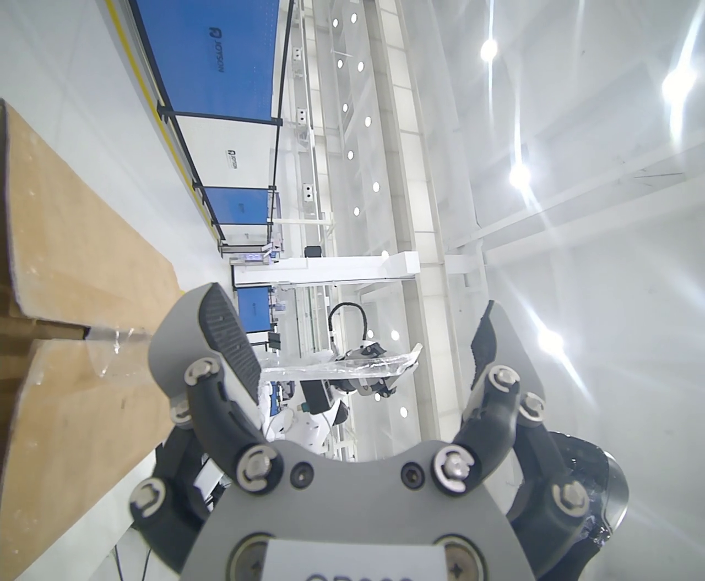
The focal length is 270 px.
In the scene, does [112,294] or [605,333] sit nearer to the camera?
[112,294]

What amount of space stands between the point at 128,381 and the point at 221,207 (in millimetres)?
4774

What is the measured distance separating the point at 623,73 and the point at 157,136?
5.218m

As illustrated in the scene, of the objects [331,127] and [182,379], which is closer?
[182,379]

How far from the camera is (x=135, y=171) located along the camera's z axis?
1888mm

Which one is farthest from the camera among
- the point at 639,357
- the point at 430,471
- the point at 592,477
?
the point at 639,357

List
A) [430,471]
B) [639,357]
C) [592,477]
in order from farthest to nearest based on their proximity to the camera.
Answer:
[639,357], [592,477], [430,471]

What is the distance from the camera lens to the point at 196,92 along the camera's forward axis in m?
2.232

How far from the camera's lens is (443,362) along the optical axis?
19.052 feet

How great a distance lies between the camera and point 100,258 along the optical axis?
18.9cm

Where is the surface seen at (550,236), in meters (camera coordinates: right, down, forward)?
(2.869, -0.811, 3.886)

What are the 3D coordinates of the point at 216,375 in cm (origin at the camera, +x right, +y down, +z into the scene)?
(-4.6, 2.7, 8.1)

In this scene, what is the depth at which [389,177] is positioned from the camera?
6.276m

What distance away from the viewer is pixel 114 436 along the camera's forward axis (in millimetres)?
193

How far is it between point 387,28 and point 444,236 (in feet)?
17.066

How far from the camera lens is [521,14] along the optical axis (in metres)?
3.650

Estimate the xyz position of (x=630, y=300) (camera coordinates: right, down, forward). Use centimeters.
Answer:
(336.8, 13.0, 306.6)

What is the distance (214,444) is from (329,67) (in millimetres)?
9884

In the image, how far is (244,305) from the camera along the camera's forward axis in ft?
21.625

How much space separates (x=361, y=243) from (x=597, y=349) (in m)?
5.550

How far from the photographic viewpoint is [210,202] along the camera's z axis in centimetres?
406.7

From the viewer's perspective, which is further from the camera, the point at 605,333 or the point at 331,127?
the point at 331,127

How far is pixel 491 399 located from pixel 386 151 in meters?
7.114
